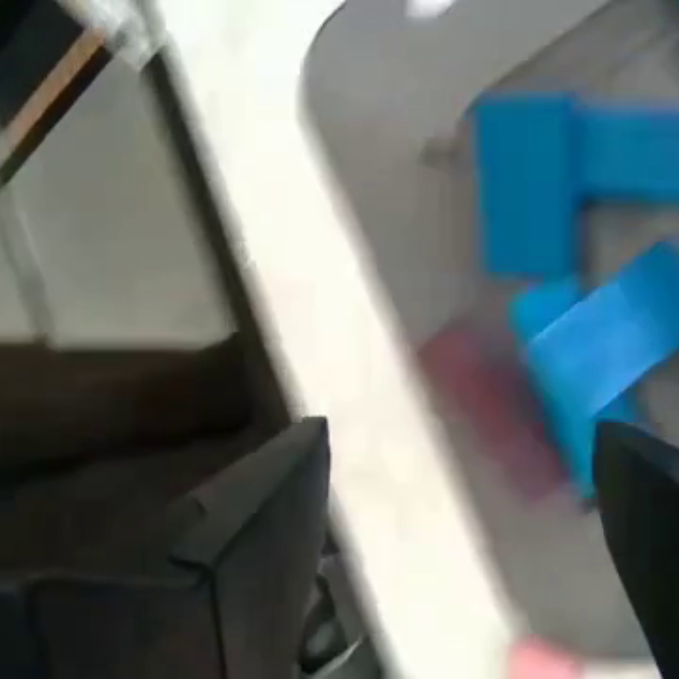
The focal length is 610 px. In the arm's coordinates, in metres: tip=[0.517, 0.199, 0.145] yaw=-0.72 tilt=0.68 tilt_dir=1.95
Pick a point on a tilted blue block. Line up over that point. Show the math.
Tilted blue block: pixel (619, 336)
Going straight down, the gripper lands at: (631, 382)
Gap right in the picture ≈ -0.003 m
Gap up in the picture ≈ 0.014 m
Picture right, in the arm's axes = (cos(yaw), sin(yaw)) = (cos(-0.72), sin(-0.72)) = (0.752, -0.659)
Picture up, in the arm's axes = (-sin(yaw), cos(yaw)) = (0.659, 0.752)
Move = gap right × picture right + gap up × picture up = -0.003 × (0.752, -0.659) + 0.014 × (0.659, 0.752) = (0.007, 0.013) m
New position = tip + move = (0.517, 0.199) + (0.007, 0.013) = (0.524, 0.212) m
Length of the move = √(0.007² + 0.013²) = 0.015 m
Lined up before the move (within 0.02 m)? 0.015 < 0.02, so yes
